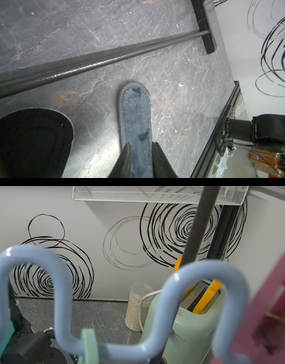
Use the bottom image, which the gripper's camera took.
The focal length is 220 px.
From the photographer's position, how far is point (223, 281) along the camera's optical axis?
0.267ft

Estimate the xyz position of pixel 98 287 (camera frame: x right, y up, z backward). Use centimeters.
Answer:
(-16.4, -4.3, -82.1)

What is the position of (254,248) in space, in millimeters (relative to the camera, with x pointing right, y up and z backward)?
(292, 77, -749)

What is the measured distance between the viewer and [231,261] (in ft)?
2.726

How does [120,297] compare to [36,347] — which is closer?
[36,347]

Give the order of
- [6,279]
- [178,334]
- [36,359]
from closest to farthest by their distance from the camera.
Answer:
[6,279], [36,359], [178,334]

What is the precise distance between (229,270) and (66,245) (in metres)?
0.689

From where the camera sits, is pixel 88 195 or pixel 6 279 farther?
pixel 88 195

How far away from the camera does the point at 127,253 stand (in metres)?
0.784

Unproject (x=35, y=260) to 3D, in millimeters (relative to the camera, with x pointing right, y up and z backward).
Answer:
(-35, 4, -67)

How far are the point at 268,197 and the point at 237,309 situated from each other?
70.4 cm

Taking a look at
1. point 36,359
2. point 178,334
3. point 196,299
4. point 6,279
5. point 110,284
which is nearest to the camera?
point 6,279

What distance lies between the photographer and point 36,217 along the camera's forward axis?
625 millimetres

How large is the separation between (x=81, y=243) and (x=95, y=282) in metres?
0.158

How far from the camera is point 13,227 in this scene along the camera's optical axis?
2.028 ft

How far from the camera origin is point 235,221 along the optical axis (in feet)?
2.603

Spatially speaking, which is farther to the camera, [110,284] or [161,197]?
[110,284]

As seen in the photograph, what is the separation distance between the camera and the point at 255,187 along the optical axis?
726 millimetres

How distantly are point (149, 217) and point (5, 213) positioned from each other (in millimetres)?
466

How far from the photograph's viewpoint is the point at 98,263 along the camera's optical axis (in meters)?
0.772

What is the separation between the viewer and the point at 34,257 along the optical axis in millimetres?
66

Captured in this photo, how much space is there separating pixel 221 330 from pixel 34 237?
0.692 metres

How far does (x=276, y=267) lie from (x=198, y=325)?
46.2 centimetres
